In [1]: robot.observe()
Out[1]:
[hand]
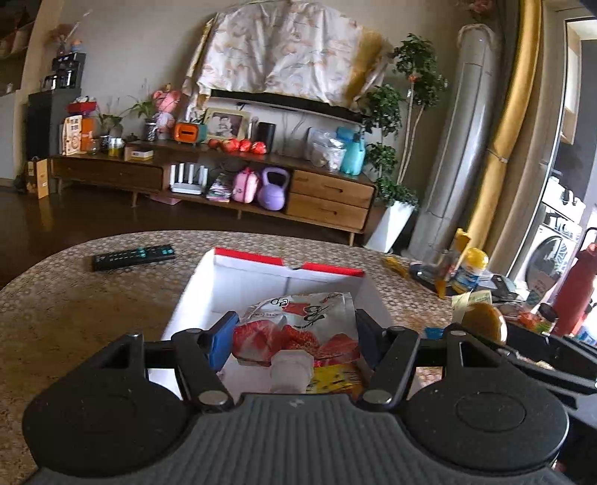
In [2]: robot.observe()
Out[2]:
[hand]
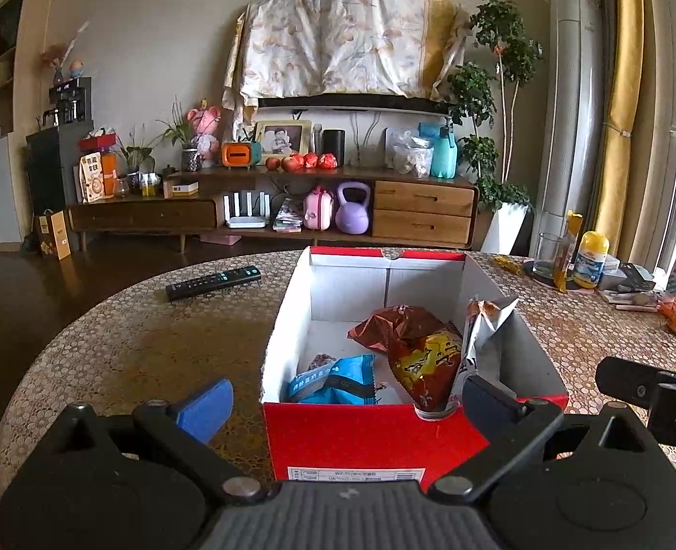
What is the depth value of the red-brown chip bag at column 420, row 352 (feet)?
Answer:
1.1 feet.
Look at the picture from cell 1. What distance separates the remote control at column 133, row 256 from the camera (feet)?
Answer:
1.4 feet.
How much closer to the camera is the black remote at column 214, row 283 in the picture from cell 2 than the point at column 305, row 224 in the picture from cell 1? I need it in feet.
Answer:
4.3 feet.
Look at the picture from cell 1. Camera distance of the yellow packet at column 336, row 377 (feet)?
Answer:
0.8 feet.
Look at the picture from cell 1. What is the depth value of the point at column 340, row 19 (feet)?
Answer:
4.2 feet.
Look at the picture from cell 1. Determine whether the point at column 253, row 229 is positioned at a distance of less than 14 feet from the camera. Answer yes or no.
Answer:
Yes.
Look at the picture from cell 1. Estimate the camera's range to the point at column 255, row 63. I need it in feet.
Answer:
4.8 feet.
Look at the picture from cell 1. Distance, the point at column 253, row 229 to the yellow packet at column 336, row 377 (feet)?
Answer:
4.9 feet.
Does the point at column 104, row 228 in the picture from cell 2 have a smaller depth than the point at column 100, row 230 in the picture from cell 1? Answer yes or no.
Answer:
No.
